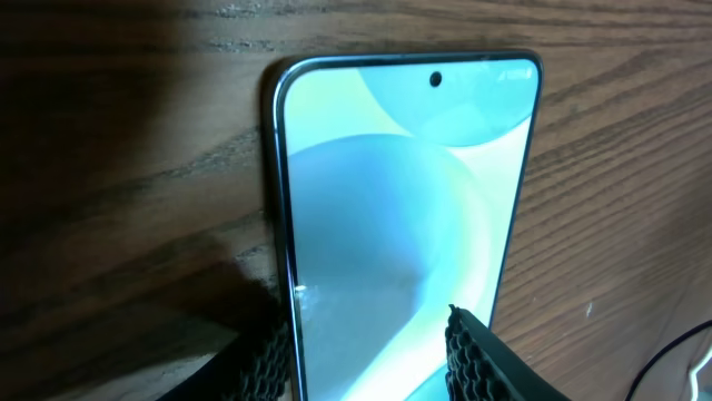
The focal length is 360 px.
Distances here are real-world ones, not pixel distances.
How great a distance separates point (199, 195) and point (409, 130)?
0.156ft

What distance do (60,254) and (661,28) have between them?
195mm

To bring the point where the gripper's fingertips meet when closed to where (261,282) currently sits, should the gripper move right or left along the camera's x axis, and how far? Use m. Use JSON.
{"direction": "left", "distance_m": 0.022}

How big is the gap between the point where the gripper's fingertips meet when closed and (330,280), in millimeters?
17

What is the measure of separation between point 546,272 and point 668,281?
17.8 cm

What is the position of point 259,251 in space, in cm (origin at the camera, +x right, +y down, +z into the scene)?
(-2.3, 1.2, 8.5)

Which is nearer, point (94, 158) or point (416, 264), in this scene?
point (94, 158)

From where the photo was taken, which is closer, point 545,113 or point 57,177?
point 57,177

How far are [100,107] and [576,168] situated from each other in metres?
0.15

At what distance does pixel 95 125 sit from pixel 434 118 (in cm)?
6.7

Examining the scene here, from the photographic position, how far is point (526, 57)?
0.09 meters

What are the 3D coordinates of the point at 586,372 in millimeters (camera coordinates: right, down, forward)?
(160, 119, 250)

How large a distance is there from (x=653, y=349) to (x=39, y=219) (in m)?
0.43

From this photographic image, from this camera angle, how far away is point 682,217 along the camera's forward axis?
225mm

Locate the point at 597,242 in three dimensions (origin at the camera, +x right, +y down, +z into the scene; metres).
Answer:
(0.119, 0.020, 0.177)

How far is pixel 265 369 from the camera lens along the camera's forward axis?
8.1 centimetres

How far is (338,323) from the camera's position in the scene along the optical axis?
9.5 cm

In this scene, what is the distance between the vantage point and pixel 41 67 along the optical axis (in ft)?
0.18

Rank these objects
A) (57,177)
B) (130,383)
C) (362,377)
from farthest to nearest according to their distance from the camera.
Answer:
(362,377)
(130,383)
(57,177)

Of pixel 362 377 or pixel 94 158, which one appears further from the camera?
pixel 362 377

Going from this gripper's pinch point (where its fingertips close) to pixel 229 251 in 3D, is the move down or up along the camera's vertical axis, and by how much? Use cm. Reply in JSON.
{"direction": "up", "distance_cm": 2.2}

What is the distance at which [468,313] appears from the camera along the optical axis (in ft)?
0.29

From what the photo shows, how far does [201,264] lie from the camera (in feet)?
0.26

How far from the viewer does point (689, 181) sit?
20.7 centimetres

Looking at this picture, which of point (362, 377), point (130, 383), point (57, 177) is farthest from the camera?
point (362, 377)

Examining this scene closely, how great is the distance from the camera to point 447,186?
9.5 cm

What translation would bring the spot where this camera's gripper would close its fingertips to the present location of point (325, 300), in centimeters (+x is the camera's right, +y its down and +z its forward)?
(-0.7, -0.9, -0.5)
